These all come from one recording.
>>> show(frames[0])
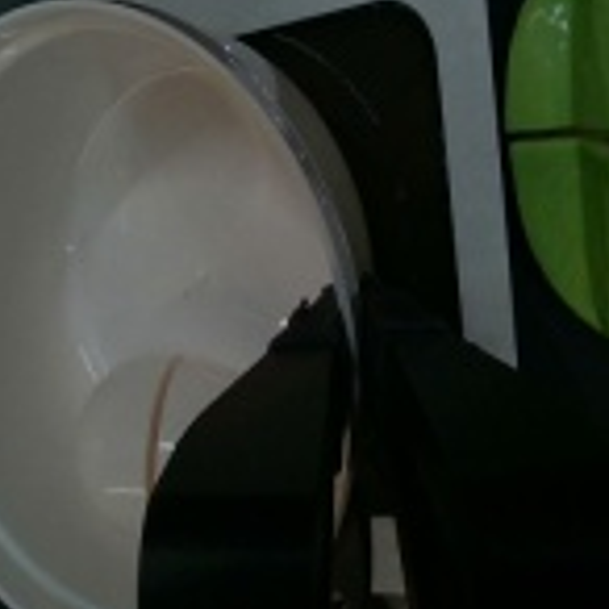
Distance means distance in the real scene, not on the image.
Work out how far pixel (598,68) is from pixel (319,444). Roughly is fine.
About 9cm apart.

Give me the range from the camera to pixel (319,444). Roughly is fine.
That's 8cm.

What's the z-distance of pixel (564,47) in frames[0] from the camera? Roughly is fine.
Somewhere near 13cm.

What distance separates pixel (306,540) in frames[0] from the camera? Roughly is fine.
The camera is 7cm from pixel (306,540) in frames[0].

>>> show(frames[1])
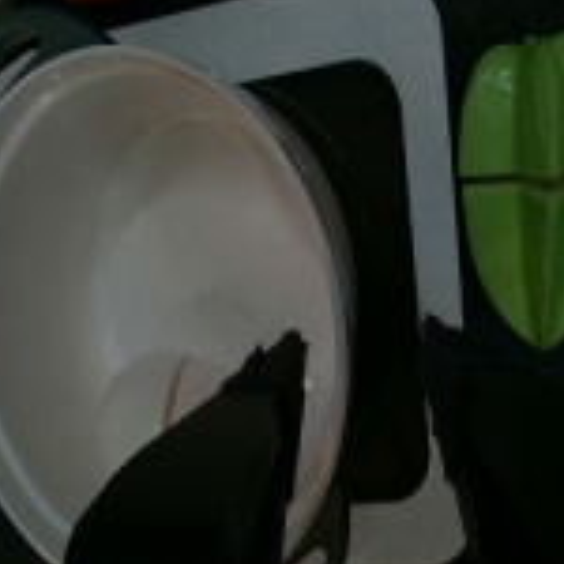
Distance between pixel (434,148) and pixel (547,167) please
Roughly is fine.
Roughly 3cm in a straight line.

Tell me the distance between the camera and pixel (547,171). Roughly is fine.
14cm from the camera.

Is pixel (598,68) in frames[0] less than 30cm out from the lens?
Yes

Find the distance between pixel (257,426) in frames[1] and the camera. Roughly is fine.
Somewhere near 10cm.

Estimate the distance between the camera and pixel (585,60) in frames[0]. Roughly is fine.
Its depth is about 13cm.

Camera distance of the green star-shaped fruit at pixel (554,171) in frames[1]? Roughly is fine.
It's 14cm away.

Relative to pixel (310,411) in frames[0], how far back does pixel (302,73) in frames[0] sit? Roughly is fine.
7cm, approximately.

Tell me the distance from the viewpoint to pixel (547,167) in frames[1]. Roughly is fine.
It's 14cm away.

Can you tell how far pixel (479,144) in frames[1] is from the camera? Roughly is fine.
15cm from the camera.

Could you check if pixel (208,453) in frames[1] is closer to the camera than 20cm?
Yes

